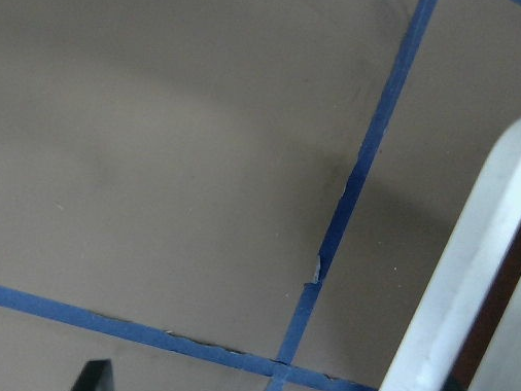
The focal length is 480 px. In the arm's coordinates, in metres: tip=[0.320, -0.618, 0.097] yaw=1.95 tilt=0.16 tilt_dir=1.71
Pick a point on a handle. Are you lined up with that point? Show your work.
Handle: at (475, 275)
Where the gripper would land: (213, 278)
Offset right in the image ≈ 0.047 m
Offset up in the image ≈ 0.042 m
Image right, in the arm's axes = (cos(yaw), sin(yaw)) = (cos(1.95), sin(1.95)) = (-0.370, 0.929)
Image up, in the arm's axes = (-sin(yaw), cos(yaw)) = (-0.929, -0.370)
Move = offset right * image right + offset up * image up = 0.047 * (-0.370, 0.929) + 0.042 * (-0.929, -0.370) = (-0.056, 0.028) m
New position = tip + move = (0.320, -0.618) + (-0.056, 0.028) = (0.264, -0.590) m
Length of the move = sqrt((-0.056)^2 + 0.028^2) = 0.063 m
Lined up (within 0.02 m)? 0.063 >= 0.02, so no
